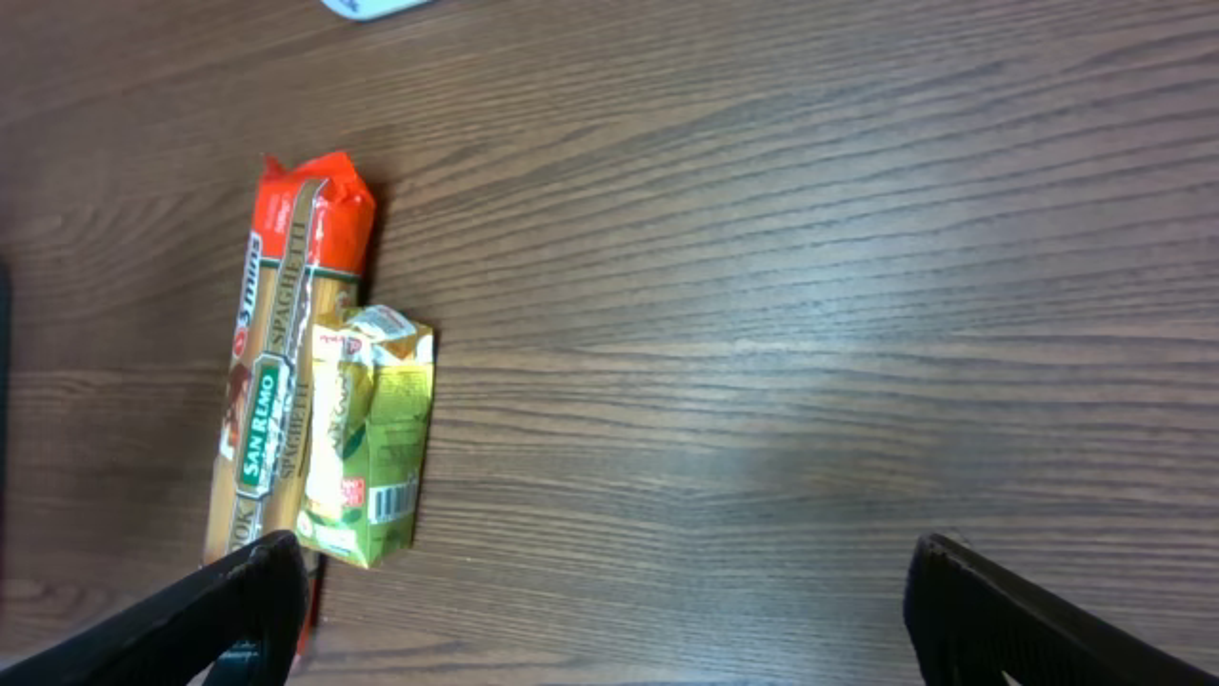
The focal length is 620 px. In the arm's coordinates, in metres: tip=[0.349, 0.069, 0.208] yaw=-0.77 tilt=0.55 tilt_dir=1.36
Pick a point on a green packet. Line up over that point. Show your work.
Green packet: at (374, 345)
Where the gripper would land: (743, 428)
Offset right in the picture ≈ -0.190 m
Offset up in the picture ≈ 0.038 m
Picture right, in the arm's axes = (cos(yaw), sin(yaw)) = (cos(-0.77), sin(-0.77)) = (0.718, -0.696)
Picture up, in the arm's axes = (-sin(yaw), cos(yaw)) = (0.696, 0.718)
Move = offset right × picture right + offset up × picture up = -0.190 × (0.718, -0.696) + 0.038 × (0.696, 0.718) = (-0.110, 0.160) m
Goal = tip + move = (0.349, 0.069) + (-0.110, 0.160) = (0.239, 0.229) m
Length of the move = √((-0.110)² + 0.160²) = 0.194 m
Lined up before moving (within 0.02 m)? 0.194 ≥ 0.02, so no
